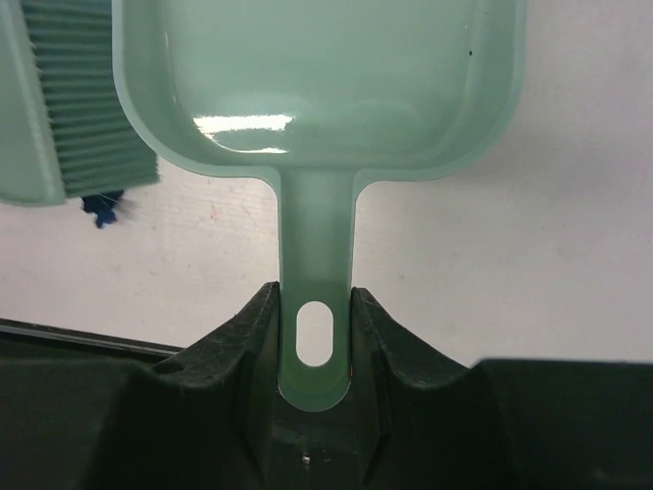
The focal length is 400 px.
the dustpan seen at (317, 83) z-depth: 145 millimetres.
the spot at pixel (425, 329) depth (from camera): 311 millimetres.
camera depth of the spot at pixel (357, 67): 144 millimetres.
